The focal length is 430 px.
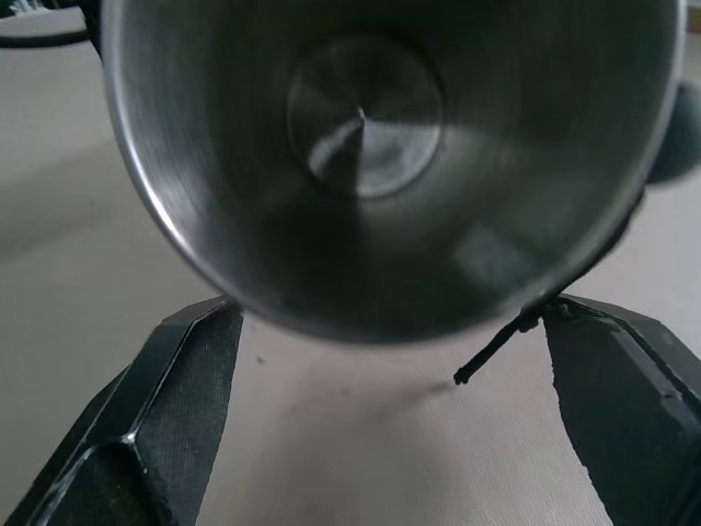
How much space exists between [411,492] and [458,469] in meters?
0.01

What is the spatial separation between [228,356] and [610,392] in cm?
7.1

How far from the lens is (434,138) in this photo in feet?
0.33

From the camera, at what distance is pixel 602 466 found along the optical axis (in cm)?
7.3

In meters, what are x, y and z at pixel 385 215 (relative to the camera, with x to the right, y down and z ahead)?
(0.009, -0.011, 0.099)

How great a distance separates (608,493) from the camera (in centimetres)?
7.2

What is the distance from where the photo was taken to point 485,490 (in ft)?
0.32

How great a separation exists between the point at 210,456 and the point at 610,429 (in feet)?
0.23

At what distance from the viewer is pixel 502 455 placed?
10.2cm

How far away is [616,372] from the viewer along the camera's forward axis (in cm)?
7.2

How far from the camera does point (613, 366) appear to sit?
0.07 metres

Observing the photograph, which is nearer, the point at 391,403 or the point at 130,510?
the point at 130,510

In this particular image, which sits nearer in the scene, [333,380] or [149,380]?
[149,380]

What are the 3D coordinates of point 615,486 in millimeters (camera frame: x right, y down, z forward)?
(44, 37, 70)

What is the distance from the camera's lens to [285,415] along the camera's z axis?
10.8 centimetres

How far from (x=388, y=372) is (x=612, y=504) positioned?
2.32 inches

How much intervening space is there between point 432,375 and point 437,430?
15 millimetres

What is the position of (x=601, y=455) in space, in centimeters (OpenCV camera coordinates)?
(4.4, 3.3, 7.3)

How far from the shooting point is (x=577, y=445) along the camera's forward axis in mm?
81

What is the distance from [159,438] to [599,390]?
73mm

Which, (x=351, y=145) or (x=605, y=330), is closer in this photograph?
(x=605, y=330)
